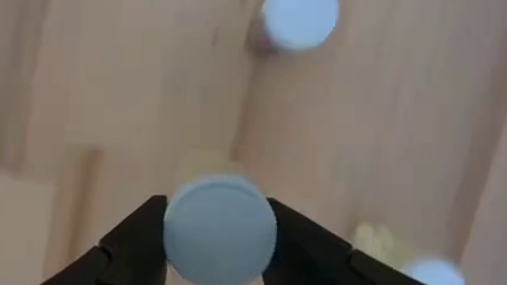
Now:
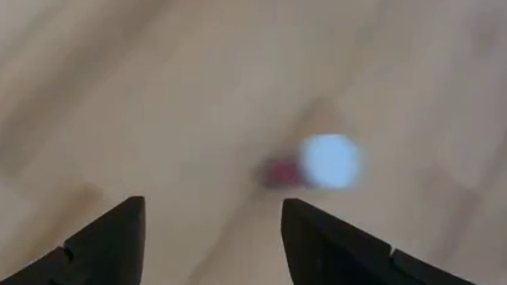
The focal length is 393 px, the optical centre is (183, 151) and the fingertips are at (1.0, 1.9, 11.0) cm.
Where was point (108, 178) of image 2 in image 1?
[104, 132]
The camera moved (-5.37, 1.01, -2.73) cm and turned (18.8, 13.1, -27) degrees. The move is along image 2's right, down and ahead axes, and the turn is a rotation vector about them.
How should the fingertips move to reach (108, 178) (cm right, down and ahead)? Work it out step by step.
Match in image 1: (104, 132)
Lens distortion: small
Without the rotation = (104, 132) rotated by (-18.8, -13.1, 27) degrees = (-8, 202)
Shift in x = -8 - 108 = -116 px
Pixels from centre = -8 - 183 = -191 px
Depth = (focal length × move right - pixels from centre × move ahead) / shift = (393 × (-5.37) - (-191) × (-2.73)) / (-116) = (-2110.41 - 521.43) / (-116) = -2631.84 / (-116) = 22.7 cm
Right of the camera = (x - centre x) × depth / focal length = (108 - 183) × 22.7 / 393 = -4.3 cm
Down from the camera = (y - centre y) × depth / focal length = (178 - 151) × 22.7 / 393 = 1.6 cm
From the fingertips = (right, down, depth) - fingertips = (-4.3, 1.6, 22.7) - (1.0, 1.9, 11.0) = (-5.3, -0.3, 11.7) cm
Would closing now pinch that exact spot? no
